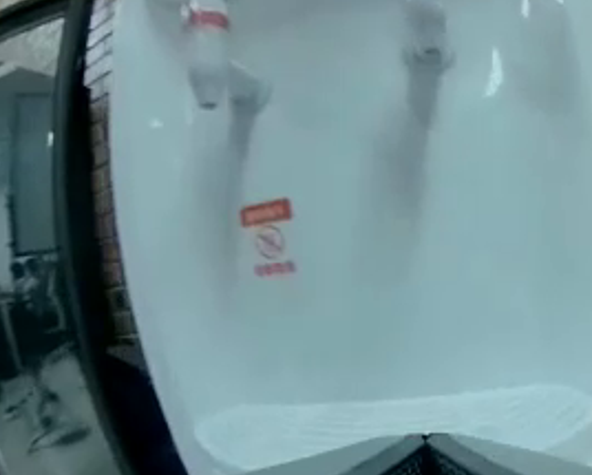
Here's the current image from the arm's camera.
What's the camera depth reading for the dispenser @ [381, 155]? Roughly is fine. 176 mm
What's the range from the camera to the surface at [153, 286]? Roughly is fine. 214 mm
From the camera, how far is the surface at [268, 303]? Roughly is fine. 210 mm
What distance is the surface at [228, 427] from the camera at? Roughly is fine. 200 mm
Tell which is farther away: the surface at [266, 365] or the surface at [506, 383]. the surface at [266, 365]
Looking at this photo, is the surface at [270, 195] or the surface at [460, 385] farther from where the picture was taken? the surface at [270, 195]
